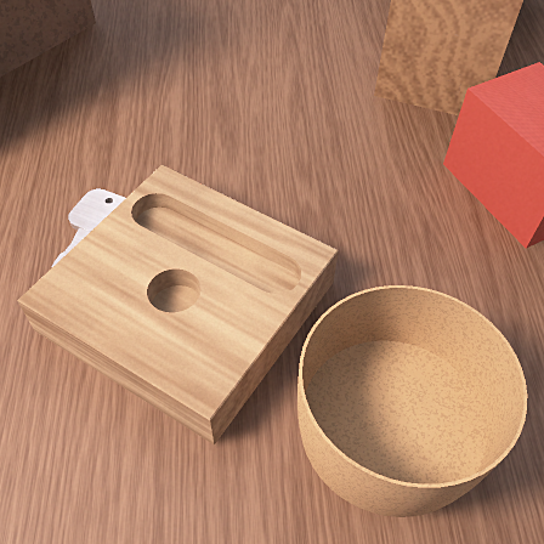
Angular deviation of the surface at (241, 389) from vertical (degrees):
1 deg
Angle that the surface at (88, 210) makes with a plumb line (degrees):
90 deg
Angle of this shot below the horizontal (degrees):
52 deg
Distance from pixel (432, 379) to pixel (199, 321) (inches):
4 inches
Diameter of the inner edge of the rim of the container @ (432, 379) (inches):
3 inches
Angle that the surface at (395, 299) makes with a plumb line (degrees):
1 deg
